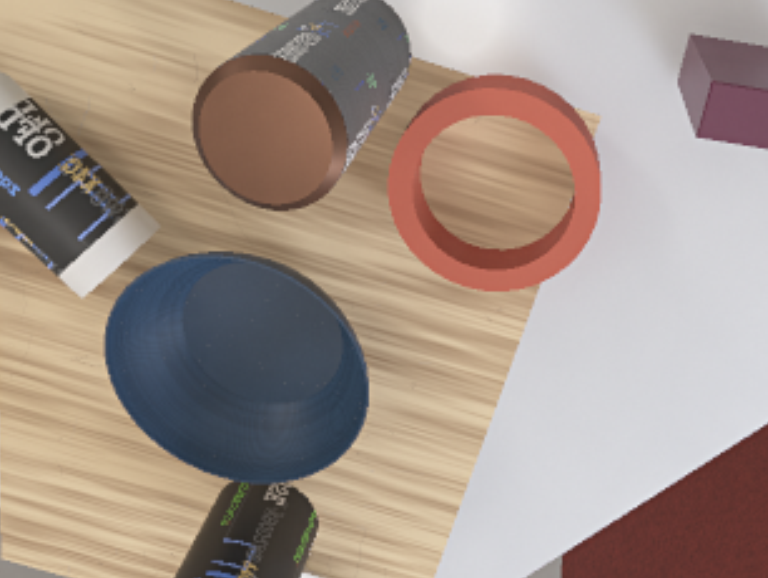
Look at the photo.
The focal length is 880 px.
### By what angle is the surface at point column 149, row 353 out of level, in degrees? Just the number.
60

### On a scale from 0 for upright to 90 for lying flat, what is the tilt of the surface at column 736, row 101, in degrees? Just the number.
89

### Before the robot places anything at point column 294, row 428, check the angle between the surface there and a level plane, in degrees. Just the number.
58

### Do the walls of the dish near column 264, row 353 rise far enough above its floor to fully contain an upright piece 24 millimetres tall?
Yep

